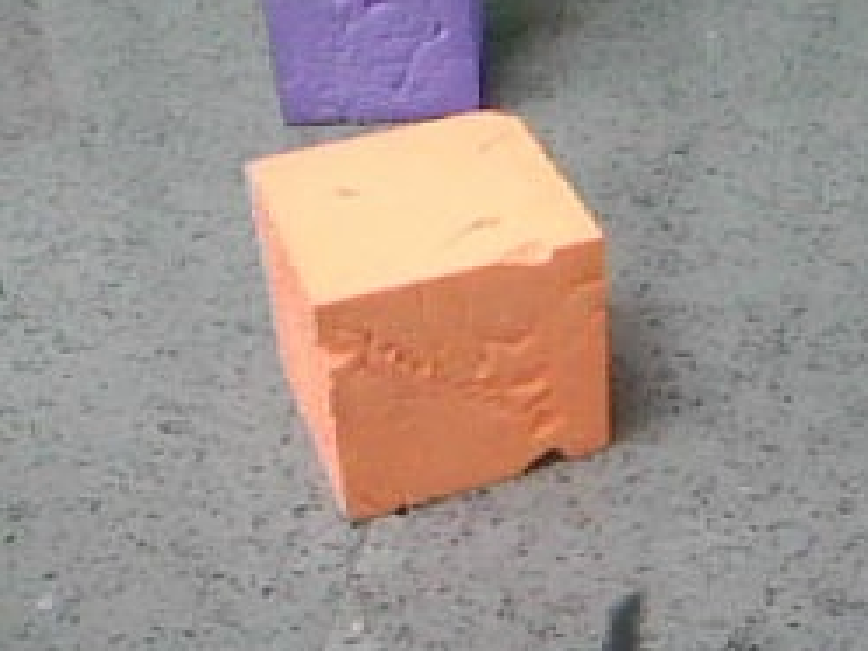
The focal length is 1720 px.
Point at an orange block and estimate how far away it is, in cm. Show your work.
Location: (428, 250)
Edges: (403, 126), (485, 484)
Size in pixels = √((485 - 403)² + (484 - 126)²) = 367 px
True size ≈ 8.2 cm
Depth = focal length · true size / size in pixels = 1720 · 8.2 / 367 = 38.4 cm
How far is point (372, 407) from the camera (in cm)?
35.8
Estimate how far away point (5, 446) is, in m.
0.402
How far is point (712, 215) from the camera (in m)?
0.463
